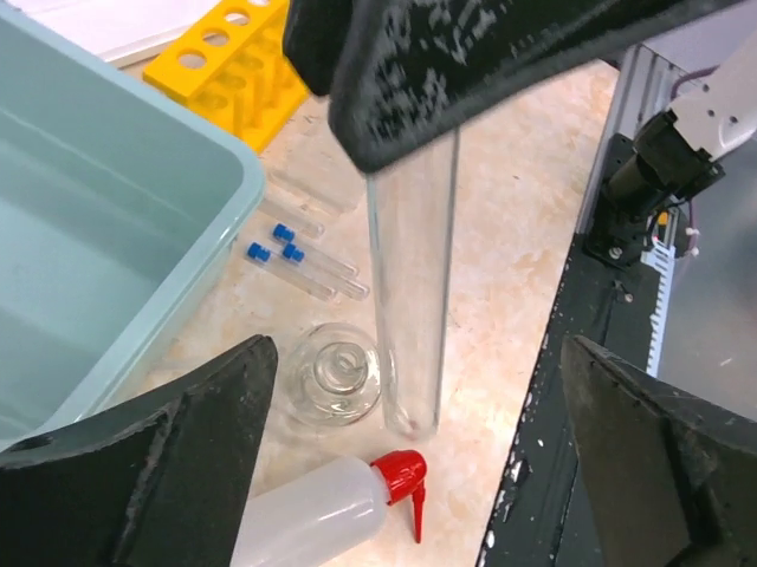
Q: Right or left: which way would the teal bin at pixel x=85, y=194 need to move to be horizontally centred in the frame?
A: right
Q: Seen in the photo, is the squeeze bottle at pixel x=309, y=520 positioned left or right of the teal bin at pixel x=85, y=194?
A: right
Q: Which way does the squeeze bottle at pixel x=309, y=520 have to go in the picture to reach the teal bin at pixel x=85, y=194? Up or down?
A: up
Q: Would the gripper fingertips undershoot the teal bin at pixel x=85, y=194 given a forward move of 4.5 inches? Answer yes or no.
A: yes
